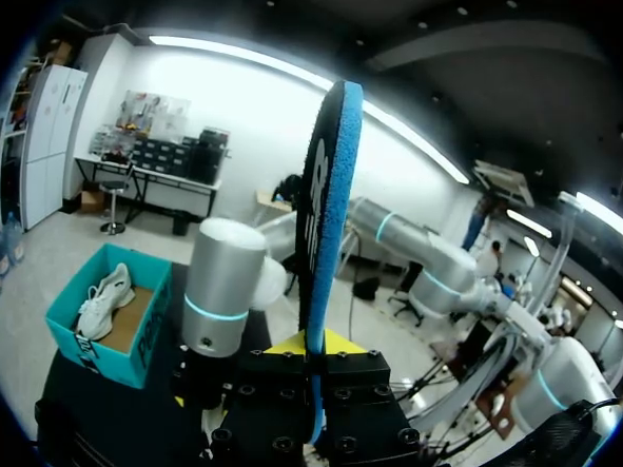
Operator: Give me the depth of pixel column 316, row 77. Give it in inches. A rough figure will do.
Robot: ~89 inches
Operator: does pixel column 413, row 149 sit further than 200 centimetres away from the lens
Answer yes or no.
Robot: yes
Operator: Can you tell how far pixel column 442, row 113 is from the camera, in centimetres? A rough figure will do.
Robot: ~300 centimetres
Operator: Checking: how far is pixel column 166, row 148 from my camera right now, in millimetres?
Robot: ~2124 millimetres
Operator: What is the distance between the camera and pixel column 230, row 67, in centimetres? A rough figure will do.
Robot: ~229 centimetres
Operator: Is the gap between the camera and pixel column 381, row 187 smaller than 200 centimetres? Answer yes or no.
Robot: no
